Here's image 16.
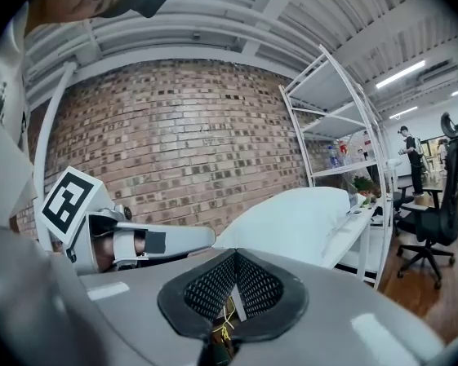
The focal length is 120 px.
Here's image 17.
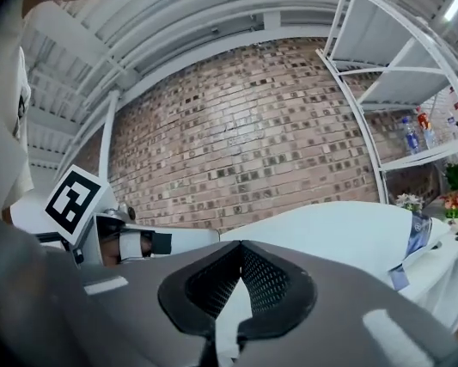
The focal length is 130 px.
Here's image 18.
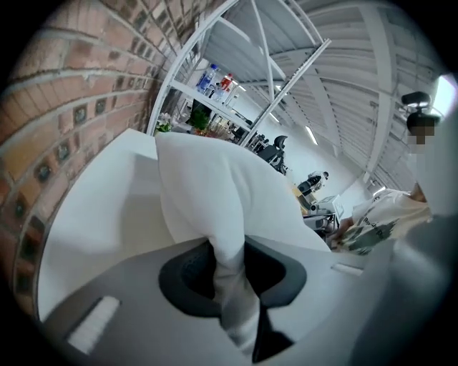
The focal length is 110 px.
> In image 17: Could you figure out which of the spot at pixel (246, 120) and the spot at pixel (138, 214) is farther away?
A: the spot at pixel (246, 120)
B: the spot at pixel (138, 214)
B: the spot at pixel (138, 214)
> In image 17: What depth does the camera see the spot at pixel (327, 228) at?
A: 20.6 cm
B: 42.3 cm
A: 20.6 cm
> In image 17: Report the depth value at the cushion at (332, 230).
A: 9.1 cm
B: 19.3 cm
B: 19.3 cm
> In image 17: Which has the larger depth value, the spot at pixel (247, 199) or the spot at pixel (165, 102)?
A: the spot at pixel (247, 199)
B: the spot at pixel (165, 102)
B: the spot at pixel (165, 102)
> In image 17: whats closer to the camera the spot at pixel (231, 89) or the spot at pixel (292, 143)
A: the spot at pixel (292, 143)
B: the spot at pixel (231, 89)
A: the spot at pixel (292, 143)
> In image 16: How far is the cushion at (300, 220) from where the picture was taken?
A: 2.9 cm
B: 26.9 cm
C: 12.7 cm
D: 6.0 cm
B: 26.9 cm
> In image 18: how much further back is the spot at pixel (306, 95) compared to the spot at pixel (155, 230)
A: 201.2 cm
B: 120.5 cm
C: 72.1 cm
A: 201.2 cm
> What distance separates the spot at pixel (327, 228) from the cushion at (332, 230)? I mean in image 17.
1.3 cm
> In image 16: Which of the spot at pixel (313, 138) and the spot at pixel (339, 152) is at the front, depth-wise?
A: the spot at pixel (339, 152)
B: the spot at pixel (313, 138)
A: the spot at pixel (339, 152)
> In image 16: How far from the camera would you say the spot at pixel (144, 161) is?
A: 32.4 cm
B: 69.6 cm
B: 69.6 cm
